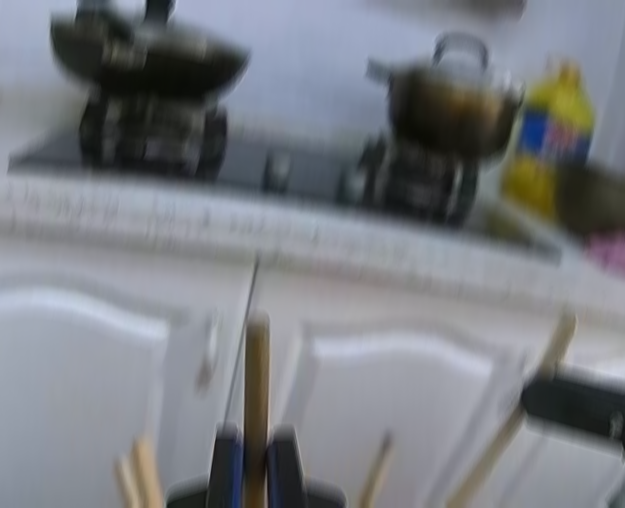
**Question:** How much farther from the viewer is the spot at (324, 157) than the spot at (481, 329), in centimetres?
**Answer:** around 27 centimeters

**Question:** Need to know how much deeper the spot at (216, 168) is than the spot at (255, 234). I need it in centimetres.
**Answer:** around 14 centimeters

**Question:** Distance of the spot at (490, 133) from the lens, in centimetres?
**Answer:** around 80 centimeters

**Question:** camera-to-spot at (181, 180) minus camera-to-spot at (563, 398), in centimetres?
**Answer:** around 43 centimeters

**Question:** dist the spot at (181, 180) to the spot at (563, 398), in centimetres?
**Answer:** around 51 centimeters

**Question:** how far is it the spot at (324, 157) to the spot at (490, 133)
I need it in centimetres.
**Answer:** around 30 centimeters

